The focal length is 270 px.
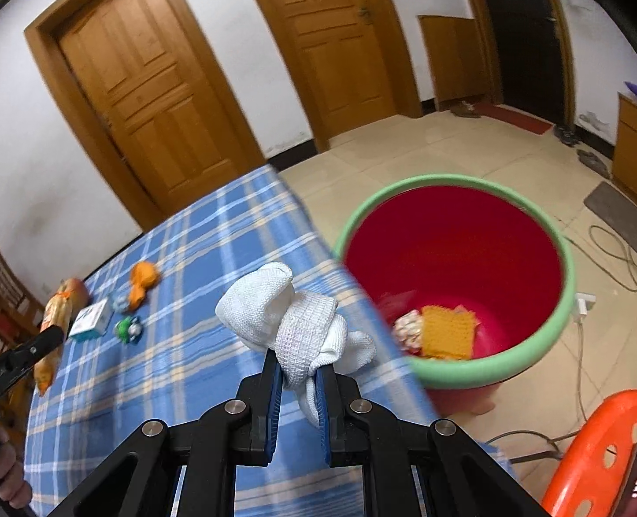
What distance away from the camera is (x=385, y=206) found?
12.42 inches

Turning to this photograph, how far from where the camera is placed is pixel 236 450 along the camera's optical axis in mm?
57

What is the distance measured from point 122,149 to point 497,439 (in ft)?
7.982

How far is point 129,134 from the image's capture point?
1431mm

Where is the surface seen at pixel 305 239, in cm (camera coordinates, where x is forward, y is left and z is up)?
(26.4, 1.2, 1.9)

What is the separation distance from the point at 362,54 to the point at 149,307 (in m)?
2.244

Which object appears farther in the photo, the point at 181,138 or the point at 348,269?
the point at 181,138

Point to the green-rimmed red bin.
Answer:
(564, 264)

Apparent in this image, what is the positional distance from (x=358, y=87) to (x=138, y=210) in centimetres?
185.9

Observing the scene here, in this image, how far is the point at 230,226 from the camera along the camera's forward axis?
0.334 meters

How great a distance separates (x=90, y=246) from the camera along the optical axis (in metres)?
1.465

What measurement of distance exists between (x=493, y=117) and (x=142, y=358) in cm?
253.2

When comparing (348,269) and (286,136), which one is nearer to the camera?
(348,269)

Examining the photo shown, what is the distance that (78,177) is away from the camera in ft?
3.873

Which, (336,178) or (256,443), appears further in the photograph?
(336,178)

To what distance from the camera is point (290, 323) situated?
0.111 meters

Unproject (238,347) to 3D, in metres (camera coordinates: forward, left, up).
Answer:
(0.195, 0.061, -0.068)

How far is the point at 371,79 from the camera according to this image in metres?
1.826
